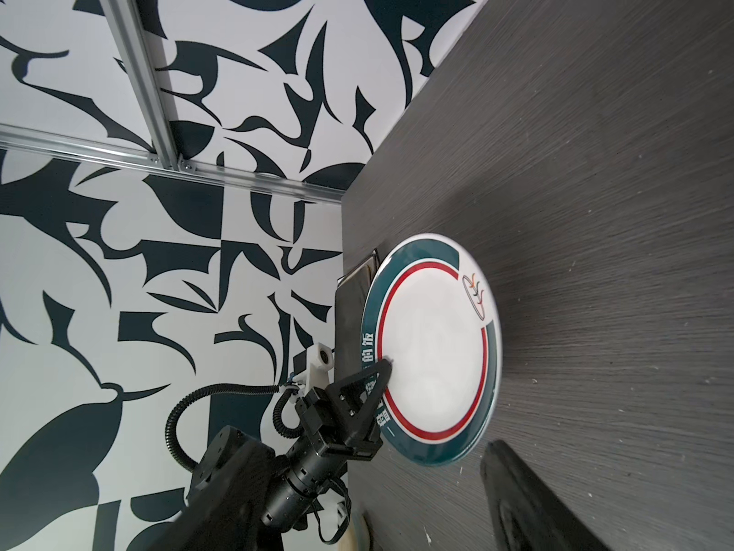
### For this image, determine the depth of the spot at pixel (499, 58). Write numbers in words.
thirty-four centimetres

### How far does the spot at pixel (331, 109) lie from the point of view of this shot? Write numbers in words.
fifty-eight centimetres

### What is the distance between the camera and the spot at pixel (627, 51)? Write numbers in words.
twenty-two centimetres

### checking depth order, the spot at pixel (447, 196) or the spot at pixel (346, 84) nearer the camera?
the spot at pixel (447, 196)

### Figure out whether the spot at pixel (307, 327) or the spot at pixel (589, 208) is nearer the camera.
the spot at pixel (589, 208)

